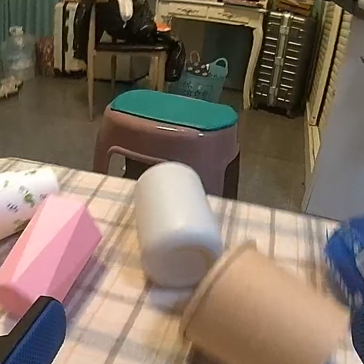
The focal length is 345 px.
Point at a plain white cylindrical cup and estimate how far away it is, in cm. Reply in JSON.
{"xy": [176, 226], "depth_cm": 26.6}
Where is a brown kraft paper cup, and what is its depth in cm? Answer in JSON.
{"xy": [264, 329], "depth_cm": 18.8}
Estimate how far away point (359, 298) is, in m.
0.25
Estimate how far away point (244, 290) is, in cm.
19.8
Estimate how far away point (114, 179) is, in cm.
42.4
